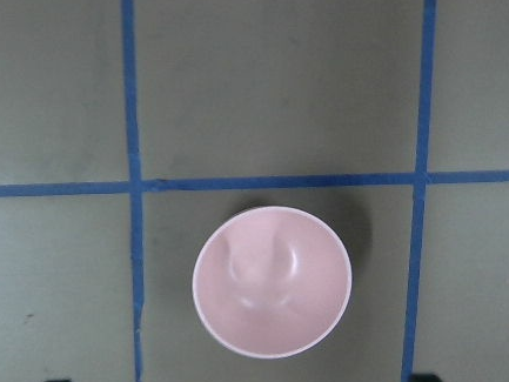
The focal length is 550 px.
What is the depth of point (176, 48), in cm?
42.3
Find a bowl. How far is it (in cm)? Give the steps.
Pixel: (270, 285)
Opposite edges: (193, 282), (350, 282)
Size in pixels = 350 - 193 = 157 px
Real size ≈ 11.9 cm
Depth = focal length * real size / size in pixels = 550 * 11.9 / 157 = 41.7 cm
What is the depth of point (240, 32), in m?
0.42
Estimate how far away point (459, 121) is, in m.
0.44
